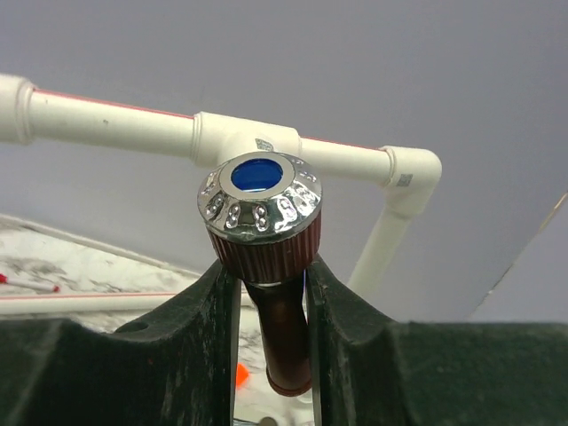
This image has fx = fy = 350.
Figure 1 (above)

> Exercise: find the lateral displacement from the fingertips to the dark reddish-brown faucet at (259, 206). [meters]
left: 0.002 m
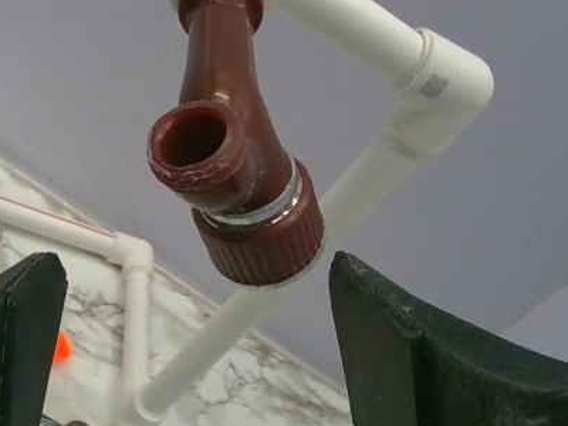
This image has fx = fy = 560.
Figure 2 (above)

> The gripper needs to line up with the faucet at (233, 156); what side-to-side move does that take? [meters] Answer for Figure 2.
right: 0.009 m
